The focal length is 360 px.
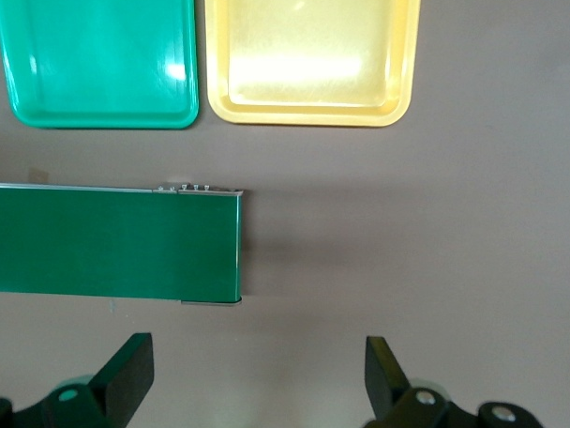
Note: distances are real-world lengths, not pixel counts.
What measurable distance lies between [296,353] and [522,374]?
1.244 ft

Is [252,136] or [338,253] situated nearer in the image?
[252,136]

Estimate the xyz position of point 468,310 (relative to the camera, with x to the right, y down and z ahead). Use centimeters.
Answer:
(29.1, 15.3, 57.3)

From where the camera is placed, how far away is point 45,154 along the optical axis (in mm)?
522

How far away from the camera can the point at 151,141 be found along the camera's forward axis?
1.692 feet

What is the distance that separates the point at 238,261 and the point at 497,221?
38.6cm

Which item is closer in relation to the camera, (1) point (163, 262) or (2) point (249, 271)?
(1) point (163, 262)

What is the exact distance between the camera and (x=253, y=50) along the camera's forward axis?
0.486 meters

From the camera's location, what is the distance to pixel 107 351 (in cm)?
59.9

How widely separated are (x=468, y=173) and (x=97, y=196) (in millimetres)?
511

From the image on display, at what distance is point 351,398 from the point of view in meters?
0.614

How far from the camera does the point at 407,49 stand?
1.506ft

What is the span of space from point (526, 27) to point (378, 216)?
31.4cm

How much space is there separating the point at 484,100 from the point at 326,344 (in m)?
0.434

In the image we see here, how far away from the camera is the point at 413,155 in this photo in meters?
0.515

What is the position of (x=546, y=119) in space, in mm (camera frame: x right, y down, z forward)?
(365, -132, 500)

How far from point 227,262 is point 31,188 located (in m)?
0.269

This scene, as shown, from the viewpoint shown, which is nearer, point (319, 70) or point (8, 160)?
point (319, 70)

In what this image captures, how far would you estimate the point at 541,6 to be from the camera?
0.466 meters

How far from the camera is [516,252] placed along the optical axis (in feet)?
1.799

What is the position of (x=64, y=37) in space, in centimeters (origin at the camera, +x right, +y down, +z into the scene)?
(-29.8, -23.9, 48.5)
